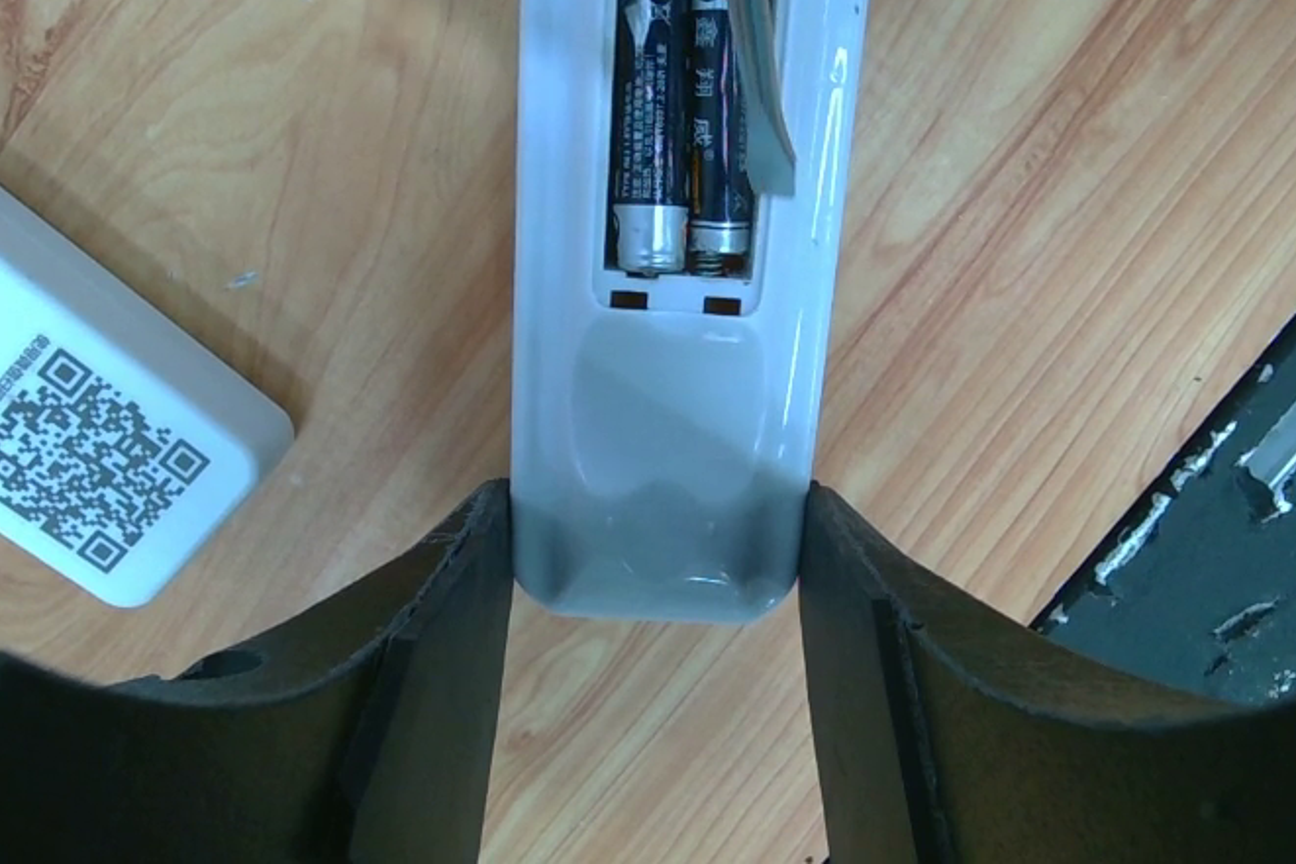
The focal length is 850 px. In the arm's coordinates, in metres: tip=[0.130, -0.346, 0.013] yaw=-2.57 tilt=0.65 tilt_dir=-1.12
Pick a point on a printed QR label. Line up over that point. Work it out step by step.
Printed QR label: at (71, 457)
Spot straight below the gripper: (658, 500)
Offset right in the image ≈ -0.087 m
Offset up in the image ≈ 0.014 m
Image right, in the arm's axes = (cos(yaw), sin(yaw)) = (cos(-2.57), sin(-2.57)) = (-0.841, -0.541)
Image up, in the arm's axes = (-sin(yaw), cos(yaw)) = (0.541, -0.841)
Move = offset right * image right + offset up * image up = -0.087 * (-0.841, -0.541) + 0.014 * (0.541, -0.841) = (0.081, 0.035) m
Target = tip + move = (0.130, -0.346) + (0.081, 0.035) = (0.211, -0.311) m
Length of the move = sqrt(0.081^2 + 0.035^2) = 0.088 m
Lined up before the move (within 0.02 m)? 0.088 >= 0.02, so no
